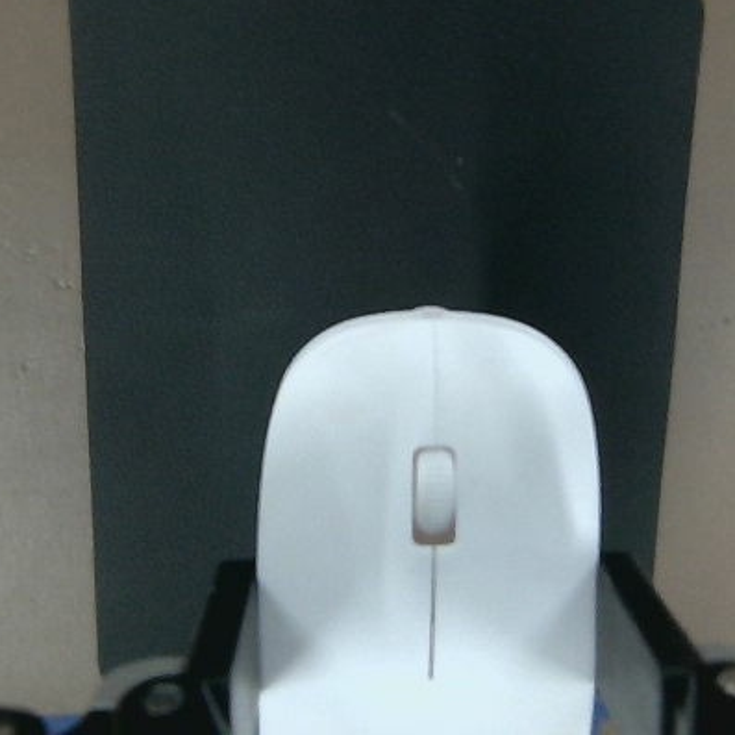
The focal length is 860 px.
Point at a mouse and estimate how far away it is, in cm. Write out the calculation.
Position in the image: (426, 508)
Edge pixels: (258, 521), (598, 521)
Apparent size = 598 − 258 = 340 px
True size ≈ 5.8 cm
Distance = focal length × true size ÷ apparent size = 860 × 5.8 ÷ 340 = 14.7 cm
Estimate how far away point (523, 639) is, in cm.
14.5
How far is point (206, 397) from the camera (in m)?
0.241
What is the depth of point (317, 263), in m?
0.234
